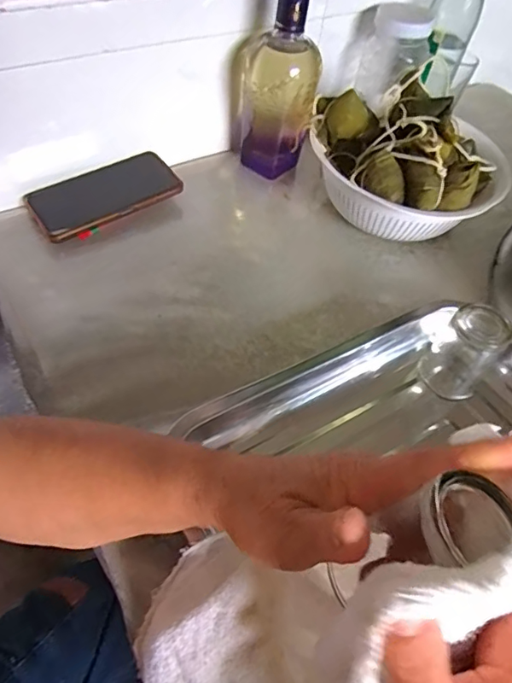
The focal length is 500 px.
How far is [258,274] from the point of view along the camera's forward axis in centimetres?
53.5

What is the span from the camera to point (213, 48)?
54.9 centimetres

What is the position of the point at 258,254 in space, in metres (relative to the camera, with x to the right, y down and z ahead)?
(0.002, -0.097, 0.560)

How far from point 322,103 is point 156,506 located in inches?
17.98

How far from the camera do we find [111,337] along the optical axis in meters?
0.455

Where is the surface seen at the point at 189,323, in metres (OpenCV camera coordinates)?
(-0.065, -0.017, 0.475)

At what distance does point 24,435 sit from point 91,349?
0.135m

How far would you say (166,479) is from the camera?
28.1cm

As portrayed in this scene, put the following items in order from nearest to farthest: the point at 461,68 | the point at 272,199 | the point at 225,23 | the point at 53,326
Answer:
the point at 53,326 < the point at 225,23 < the point at 272,199 < the point at 461,68

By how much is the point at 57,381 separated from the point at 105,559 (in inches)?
6.10

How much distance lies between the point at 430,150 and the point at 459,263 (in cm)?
14.9

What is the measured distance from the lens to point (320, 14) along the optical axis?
604 mm

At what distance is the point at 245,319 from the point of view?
0.489 meters

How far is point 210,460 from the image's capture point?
0.282m

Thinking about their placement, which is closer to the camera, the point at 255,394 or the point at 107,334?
the point at 255,394

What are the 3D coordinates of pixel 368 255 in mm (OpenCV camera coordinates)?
(127, -98, 574)

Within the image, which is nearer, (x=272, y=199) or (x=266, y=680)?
(x=266, y=680)

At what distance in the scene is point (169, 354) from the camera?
454mm

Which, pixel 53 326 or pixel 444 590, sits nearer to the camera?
pixel 444 590

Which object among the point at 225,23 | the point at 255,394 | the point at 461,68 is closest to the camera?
the point at 255,394

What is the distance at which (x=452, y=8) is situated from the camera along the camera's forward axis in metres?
0.642

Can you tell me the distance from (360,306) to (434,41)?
38.6 cm

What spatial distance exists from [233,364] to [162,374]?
65mm
